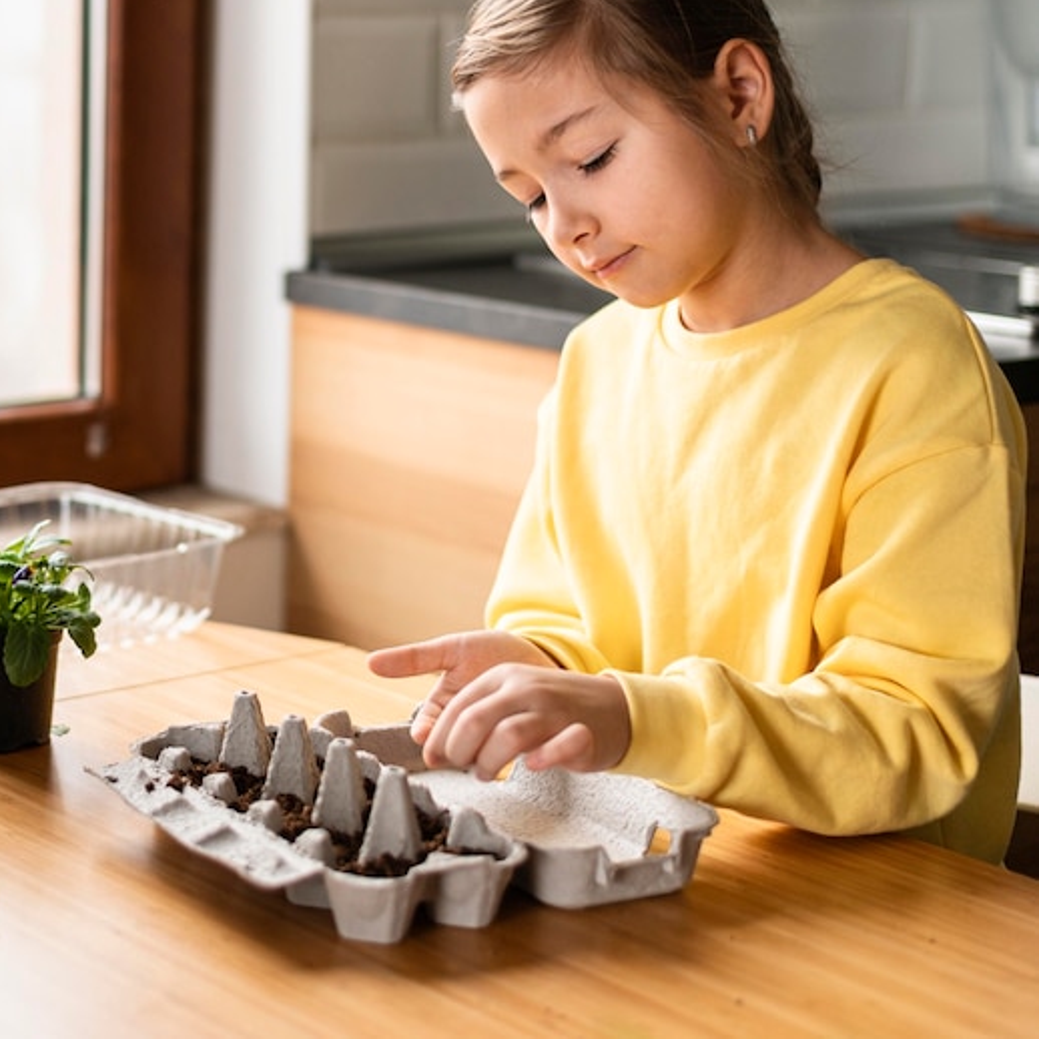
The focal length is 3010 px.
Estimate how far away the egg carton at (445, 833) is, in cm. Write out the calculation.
Edge pixels: (116, 762), (672, 891)
True size ≈ 23.7 cm
Size in pixels = √((672 - 116)² + (891 - 762)²) = 571 px
Distance from the camera = focal length × true size / size in pixels = 3010 × 23.7 / 571 = 124.9 cm
